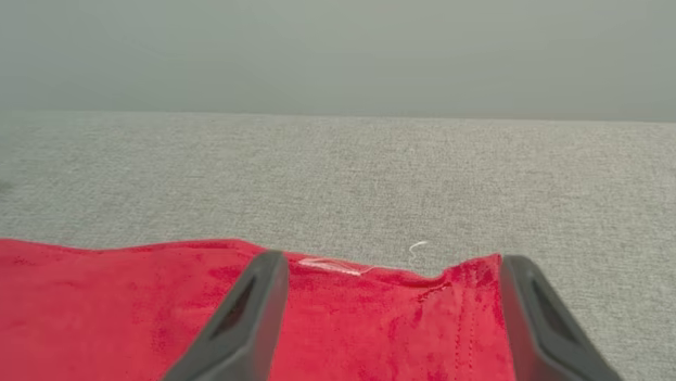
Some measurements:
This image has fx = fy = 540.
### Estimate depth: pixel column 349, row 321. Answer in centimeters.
That's 21.0 cm.

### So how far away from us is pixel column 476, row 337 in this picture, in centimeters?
The camera is 19.5 cm from pixel column 476, row 337.

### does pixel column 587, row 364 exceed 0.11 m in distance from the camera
No

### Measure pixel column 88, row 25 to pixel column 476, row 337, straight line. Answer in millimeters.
Approximately 608 mm.

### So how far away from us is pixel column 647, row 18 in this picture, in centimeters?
Estimated at 49.3 cm.

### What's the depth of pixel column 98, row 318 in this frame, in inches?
Roughly 8.9 in from the viewpoint.

